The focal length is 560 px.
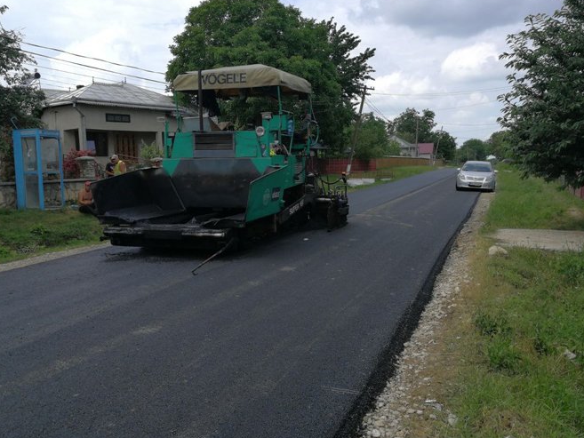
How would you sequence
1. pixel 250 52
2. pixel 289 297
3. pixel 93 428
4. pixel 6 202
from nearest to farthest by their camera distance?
pixel 93 428, pixel 289 297, pixel 6 202, pixel 250 52

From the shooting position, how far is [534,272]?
7.60 meters

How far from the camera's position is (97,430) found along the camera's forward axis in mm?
3575

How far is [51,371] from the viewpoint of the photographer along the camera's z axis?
4.49 metres

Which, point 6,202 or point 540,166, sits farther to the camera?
point 6,202

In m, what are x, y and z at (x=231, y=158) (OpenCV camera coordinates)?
(-1.04, -1.04, 9.63)

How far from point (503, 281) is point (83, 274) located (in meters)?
5.79

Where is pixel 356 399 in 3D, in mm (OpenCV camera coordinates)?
(476, 1321, 4080)

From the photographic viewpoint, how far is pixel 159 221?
9690 mm

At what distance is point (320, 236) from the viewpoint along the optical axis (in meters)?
11.4

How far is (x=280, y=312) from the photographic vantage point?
240 inches

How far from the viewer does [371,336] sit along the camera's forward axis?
5400mm

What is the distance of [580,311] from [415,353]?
2008 mm

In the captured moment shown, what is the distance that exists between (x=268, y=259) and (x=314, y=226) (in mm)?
3749

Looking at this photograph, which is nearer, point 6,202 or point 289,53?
point 6,202

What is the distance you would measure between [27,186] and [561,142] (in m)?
13.0

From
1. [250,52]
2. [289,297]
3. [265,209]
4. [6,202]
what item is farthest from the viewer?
[250,52]

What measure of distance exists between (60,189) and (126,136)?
1301cm

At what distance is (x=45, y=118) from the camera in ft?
87.4

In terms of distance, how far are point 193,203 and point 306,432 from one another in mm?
6889

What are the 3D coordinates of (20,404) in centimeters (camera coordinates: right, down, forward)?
(-189, 129, 394)

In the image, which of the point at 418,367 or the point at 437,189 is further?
the point at 437,189

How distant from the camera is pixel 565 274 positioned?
286 inches
